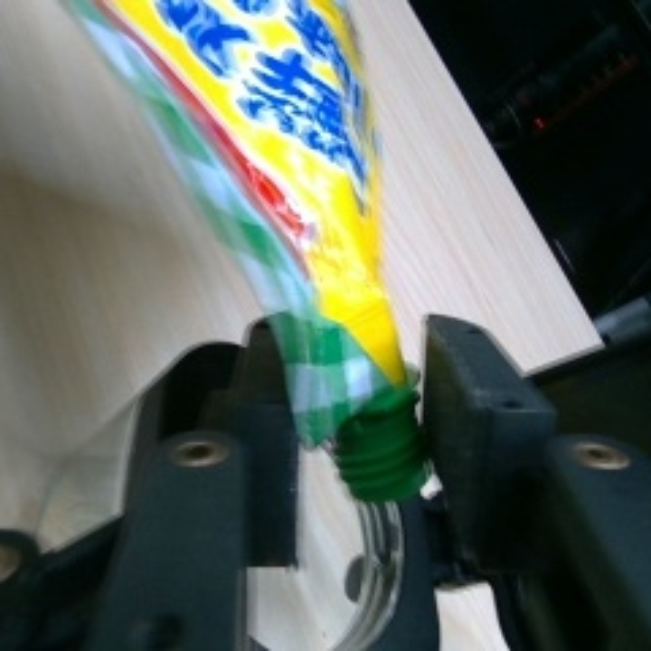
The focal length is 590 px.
the small green threaded spout width: 15 mm.
the small green threaded spout depth: 92 mm.
